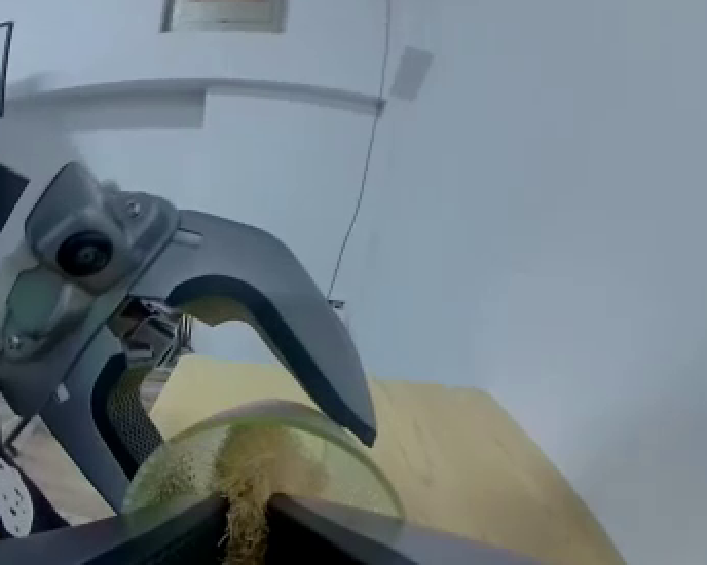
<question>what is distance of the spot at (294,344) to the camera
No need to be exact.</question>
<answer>108 mm</answer>
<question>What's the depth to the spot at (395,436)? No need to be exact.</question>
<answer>424 mm</answer>
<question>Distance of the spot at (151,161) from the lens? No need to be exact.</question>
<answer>1092 mm</answer>
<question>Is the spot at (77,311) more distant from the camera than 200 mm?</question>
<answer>nope</answer>
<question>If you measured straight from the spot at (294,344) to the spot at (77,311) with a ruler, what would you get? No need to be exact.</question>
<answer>80 mm</answer>
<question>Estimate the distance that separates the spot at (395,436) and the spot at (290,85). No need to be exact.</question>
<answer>1194 mm</answer>
